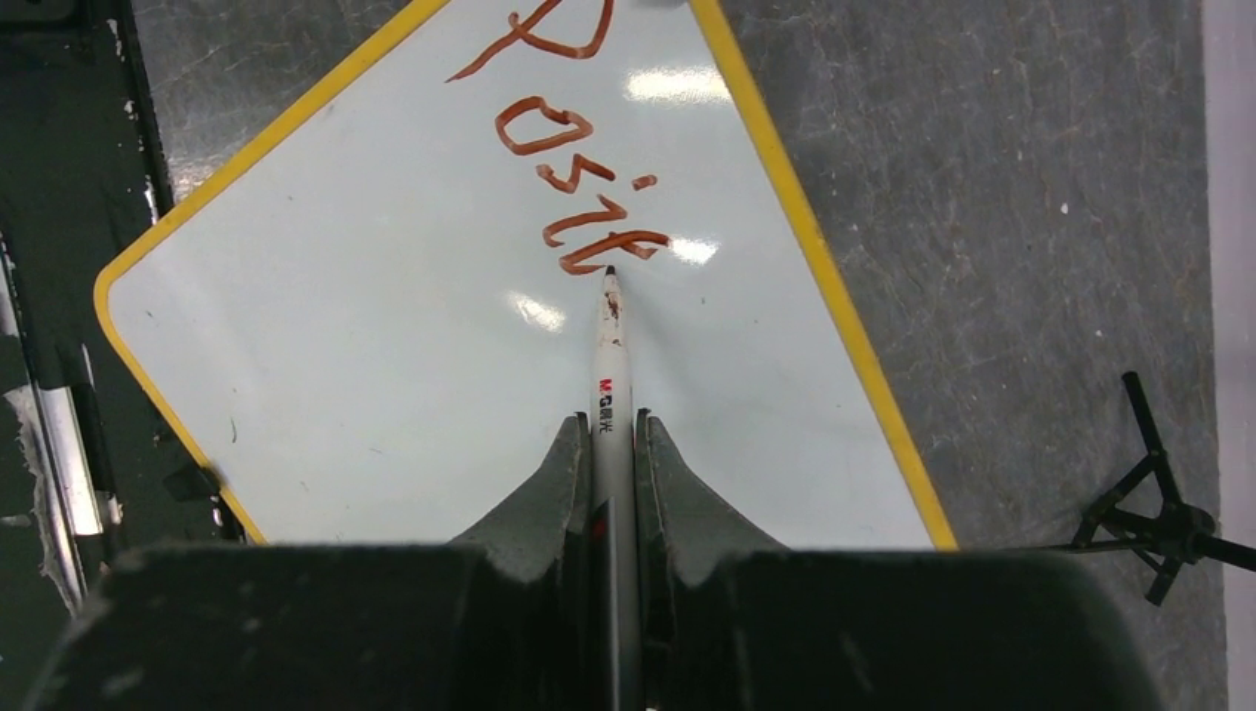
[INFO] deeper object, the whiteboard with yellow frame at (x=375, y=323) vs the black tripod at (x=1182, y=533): the black tripod
